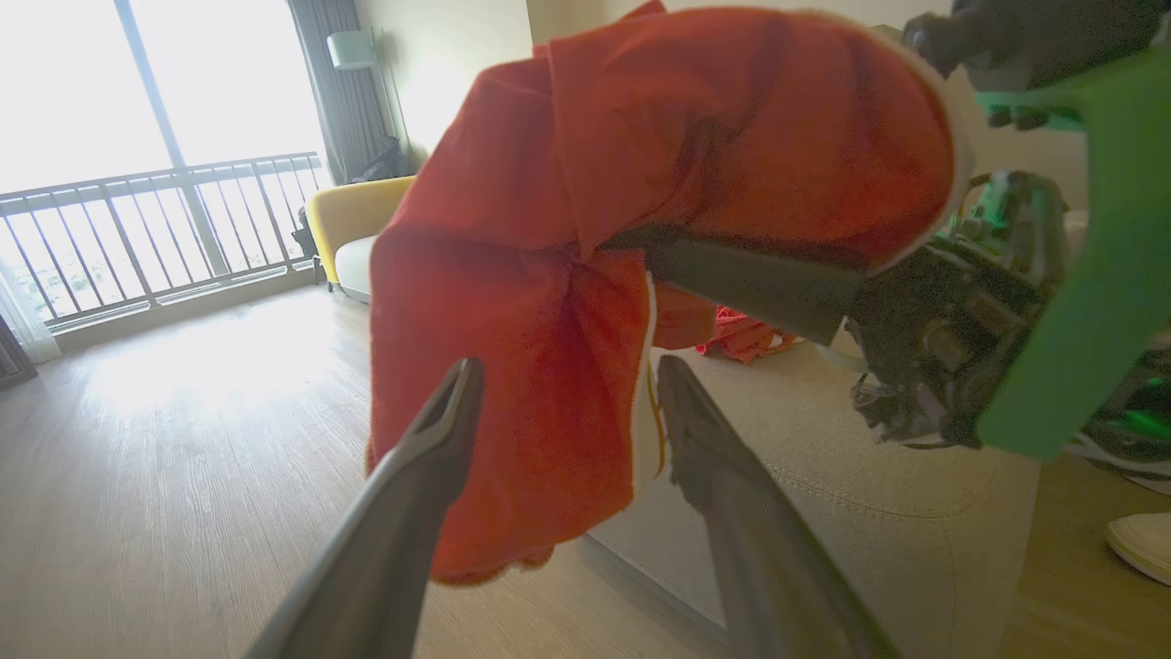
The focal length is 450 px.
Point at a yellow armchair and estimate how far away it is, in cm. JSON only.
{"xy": [348, 209], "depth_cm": 247.9}
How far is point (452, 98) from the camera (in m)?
2.580
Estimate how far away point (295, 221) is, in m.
3.044
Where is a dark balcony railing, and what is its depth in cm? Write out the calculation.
Pixel: (128, 241)
Opposite edges: (157, 171), (176, 295)
Span in pixels = sqrt((176 - 157)^2 + (295 - 171)^2) = 125 px
Actual span ≈ 74.4 cm
Distance from the camera = focal length * actual span / span in pixels = 450 * 74.4 / 125 = 267.8 cm
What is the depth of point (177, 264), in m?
2.696
